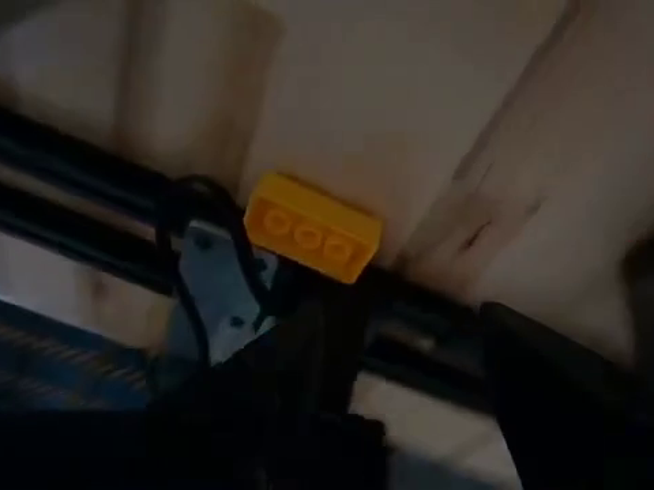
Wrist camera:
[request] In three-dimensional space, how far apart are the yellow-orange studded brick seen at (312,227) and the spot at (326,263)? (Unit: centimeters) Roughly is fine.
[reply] 2 cm
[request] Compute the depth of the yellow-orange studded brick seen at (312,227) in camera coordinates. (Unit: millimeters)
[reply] 215 mm
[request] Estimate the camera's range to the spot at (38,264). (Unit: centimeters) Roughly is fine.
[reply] 31 cm
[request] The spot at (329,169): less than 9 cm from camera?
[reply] no
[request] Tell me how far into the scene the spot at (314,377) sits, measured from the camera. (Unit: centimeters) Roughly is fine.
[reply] 9 cm
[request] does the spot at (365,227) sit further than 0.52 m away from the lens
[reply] no
